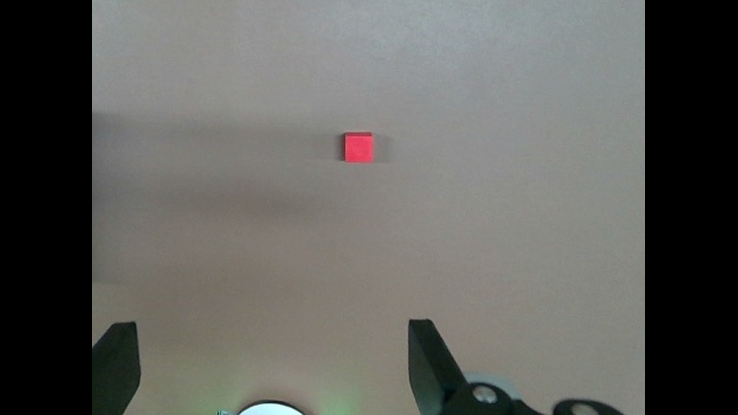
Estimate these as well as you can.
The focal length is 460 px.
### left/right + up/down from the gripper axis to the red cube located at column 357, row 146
0.084 m to the right / 0.028 m up

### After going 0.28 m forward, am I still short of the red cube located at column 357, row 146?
yes

